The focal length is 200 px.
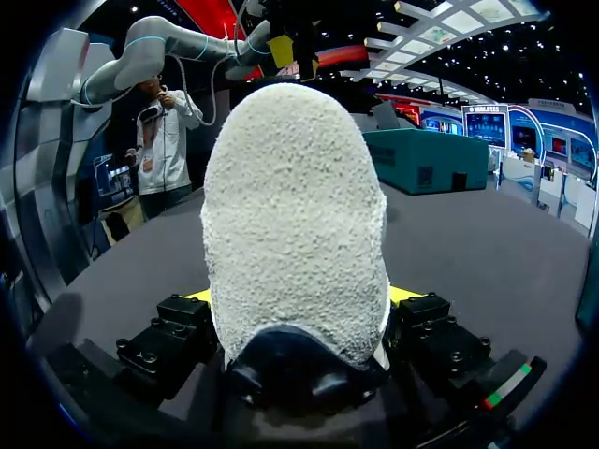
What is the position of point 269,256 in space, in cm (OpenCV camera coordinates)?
(-1.1, 1.3, 6.1)

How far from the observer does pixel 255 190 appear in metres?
0.064

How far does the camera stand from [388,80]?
452.3 centimetres

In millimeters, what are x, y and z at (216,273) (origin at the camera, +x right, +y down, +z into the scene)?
(-31, 21, 65)

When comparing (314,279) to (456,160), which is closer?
(314,279)

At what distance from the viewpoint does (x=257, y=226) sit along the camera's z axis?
6.2cm

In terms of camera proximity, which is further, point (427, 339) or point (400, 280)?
point (400, 280)

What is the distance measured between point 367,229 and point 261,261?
0.036m

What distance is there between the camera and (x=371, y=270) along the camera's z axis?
6.2 centimetres

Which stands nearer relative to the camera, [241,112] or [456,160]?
[241,112]

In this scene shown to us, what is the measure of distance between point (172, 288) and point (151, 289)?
0.030m

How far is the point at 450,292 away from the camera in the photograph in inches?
4.84

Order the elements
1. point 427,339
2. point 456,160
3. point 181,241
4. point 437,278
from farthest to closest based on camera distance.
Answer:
1. point 456,160
2. point 181,241
3. point 437,278
4. point 427,339

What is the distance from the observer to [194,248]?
24.0 centimetres

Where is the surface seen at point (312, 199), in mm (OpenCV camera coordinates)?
(3, -5, 63)

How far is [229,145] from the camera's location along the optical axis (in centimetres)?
6.5

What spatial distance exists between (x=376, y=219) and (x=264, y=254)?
0.039m

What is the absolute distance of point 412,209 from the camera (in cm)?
30.8

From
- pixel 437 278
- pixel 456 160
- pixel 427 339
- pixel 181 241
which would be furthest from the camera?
pixel 456 160

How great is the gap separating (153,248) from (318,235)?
0.303 meters

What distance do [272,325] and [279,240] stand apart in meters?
0.029

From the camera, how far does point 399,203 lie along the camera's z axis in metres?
0.340

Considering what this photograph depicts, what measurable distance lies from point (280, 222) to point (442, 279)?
0.164 metres
